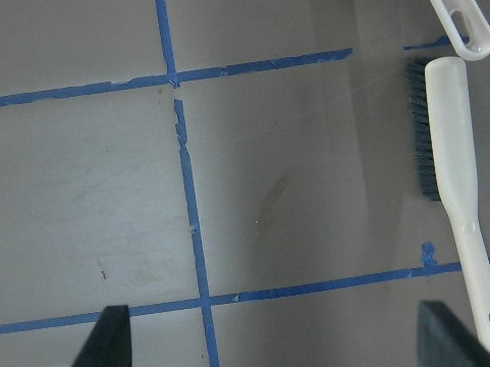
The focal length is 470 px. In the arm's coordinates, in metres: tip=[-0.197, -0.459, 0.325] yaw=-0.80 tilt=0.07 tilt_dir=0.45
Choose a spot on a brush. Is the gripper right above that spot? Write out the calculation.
Brush: at (455, 186)
Where the gripper would land: (242, 185)
Error right in the picture: about 0.197 m
Error up in the picture: about 0.002 m
Picture right, in the arm's axes = (cos(yaw), sin(yaw)) = (cos(-0.80), sin(-0.80)) = (0.697, -0.717)
Picture up, in the arm's axes = (-sin(yaw), cos(yaw)) = (0.717, 0.697)
Move = error right * picture right + error up * picture up = 0.197 * (0.697, -0.717) + 0.002 * (0.717, 0.697) = (0.139, -0.140) m
New position = tip + move = (-0.197, -0.459) + (0.139, -0.140) = (-0.058, -0.599) m
Distance to move = sqrt(0.139^2 + (-0.140)^2) = 0.197 m
Lined up (within 0.02 m)? 0.197 >= 0.02, so no
